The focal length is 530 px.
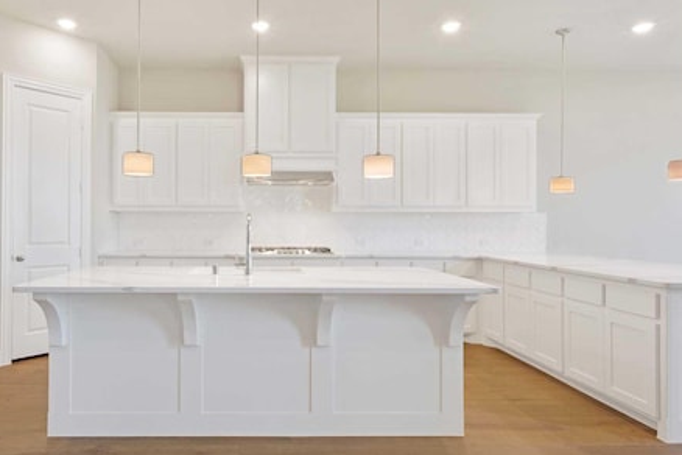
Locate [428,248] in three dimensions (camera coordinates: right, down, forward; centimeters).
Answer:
(98, 24, 615)

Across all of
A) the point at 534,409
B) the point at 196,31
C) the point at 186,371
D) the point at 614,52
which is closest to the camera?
the point at 186,371

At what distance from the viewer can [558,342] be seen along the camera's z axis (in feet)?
13.9

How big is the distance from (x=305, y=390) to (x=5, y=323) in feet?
9.68

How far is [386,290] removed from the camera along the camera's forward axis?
271cm

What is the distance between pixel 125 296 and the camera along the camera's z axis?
9.53 ft

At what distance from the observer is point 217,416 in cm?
299

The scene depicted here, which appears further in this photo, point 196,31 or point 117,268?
point 196,31

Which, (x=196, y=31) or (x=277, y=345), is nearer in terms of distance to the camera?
(x=277, y=345)

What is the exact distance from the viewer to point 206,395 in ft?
9.80

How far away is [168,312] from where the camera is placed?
9.66 ft

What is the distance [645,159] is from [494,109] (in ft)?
6.02

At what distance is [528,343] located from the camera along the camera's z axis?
4717 mm

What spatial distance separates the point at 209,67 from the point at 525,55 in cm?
340

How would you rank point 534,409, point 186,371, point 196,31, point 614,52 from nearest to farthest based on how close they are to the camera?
point 186,371, point 534,409, point 196,31, point 614,52

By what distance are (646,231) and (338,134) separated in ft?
12.3

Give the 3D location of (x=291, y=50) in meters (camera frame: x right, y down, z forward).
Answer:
(-0.51, -1.79, 5.32)

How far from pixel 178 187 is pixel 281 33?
76.5 inches

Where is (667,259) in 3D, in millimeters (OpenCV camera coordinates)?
(3730, 364, 6472)

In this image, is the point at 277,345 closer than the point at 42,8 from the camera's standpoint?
Yes

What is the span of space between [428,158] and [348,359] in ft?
10.8

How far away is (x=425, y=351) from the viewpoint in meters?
3.11

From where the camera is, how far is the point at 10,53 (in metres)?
4.34
